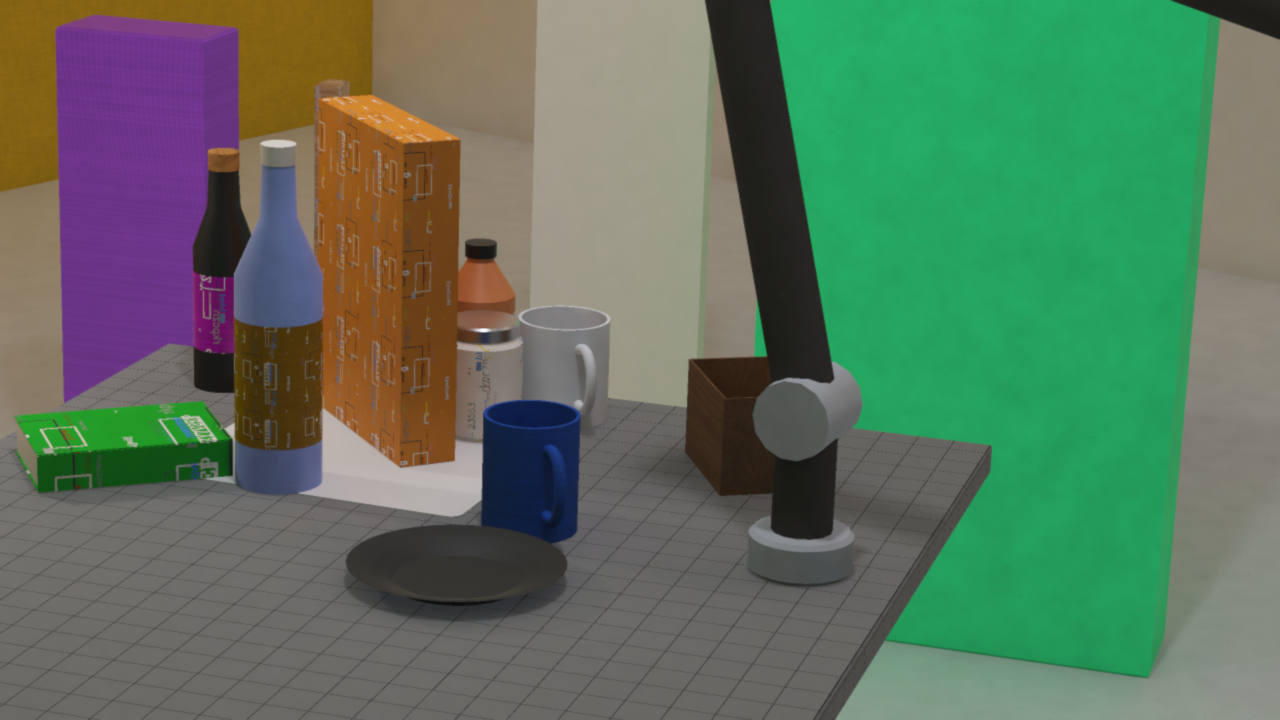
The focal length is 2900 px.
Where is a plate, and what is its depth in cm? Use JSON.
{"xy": [456, 564], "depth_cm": 234.4}
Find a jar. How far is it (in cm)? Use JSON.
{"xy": [485, 367], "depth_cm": 263.5}
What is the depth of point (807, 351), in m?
2.30
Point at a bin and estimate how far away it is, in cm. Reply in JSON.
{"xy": [728, 424], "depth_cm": 252.6}
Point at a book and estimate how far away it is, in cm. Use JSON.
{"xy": [123, 446], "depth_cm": 250.7}
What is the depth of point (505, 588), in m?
2.30
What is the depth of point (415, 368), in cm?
256.3
